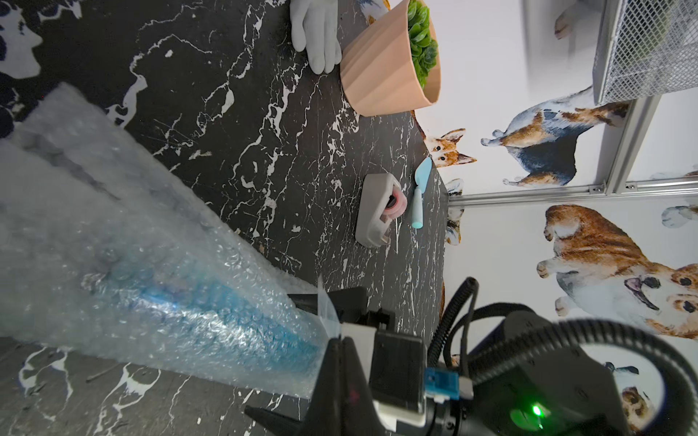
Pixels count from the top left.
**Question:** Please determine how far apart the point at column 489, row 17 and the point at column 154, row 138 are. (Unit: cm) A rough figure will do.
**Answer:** 57 cm

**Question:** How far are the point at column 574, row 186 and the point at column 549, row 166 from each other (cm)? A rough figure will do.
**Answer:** 12 cm

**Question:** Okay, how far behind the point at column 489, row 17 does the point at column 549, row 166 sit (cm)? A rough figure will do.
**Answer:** 23 cm

